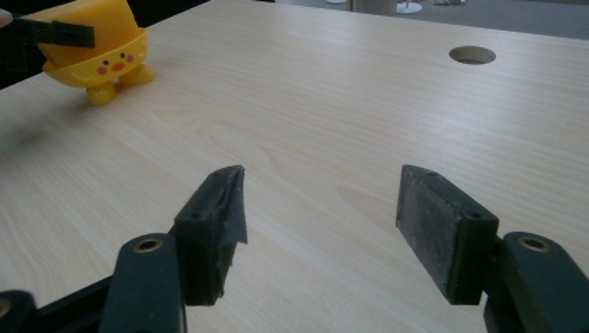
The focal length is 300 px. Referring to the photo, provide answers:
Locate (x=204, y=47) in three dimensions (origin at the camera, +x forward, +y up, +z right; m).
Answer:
(0.460, 0.183, -0.135)

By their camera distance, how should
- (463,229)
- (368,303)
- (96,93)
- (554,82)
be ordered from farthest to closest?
1. (96,93)
2. (554,82)
3. (368,303)
4. (463,229)

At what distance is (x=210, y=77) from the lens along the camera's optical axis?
1.290 feet

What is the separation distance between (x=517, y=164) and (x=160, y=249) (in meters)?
0.265

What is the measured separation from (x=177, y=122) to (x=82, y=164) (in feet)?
0.325

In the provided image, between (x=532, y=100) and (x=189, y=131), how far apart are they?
339 mm

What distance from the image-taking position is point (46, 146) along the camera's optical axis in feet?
1.069

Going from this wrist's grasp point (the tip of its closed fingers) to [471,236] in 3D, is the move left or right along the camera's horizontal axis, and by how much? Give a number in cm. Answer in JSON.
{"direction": "right", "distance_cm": 3.2}

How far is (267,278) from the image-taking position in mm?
193

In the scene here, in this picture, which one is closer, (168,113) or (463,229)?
(463,229)

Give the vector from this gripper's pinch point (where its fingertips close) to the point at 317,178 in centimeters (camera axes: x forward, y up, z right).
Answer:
(13.5, -0.1, 1.1)

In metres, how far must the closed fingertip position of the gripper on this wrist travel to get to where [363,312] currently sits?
0.100

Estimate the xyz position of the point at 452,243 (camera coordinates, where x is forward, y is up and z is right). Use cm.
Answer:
(7.1, -1.8, 3.8)

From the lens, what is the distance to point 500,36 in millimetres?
379

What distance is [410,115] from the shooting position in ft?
0.950

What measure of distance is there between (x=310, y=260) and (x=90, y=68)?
0.336 metres

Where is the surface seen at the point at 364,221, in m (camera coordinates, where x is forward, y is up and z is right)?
(0.214, -0.038, 0.051)

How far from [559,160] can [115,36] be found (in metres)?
0.465

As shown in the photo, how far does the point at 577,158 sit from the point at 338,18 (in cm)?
37.3

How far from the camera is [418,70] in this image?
1.137ft

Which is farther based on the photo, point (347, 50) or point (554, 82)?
point (347, 50)

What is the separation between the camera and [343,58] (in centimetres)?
38.6

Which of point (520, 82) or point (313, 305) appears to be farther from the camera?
point (520, 82)

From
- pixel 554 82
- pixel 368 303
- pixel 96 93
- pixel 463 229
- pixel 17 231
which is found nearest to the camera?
pixel 463 229

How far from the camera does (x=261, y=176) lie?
256 millimetres

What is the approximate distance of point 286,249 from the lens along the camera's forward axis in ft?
0.673

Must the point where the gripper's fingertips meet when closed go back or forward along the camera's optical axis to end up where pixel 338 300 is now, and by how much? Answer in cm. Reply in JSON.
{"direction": "forward", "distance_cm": 6.5}
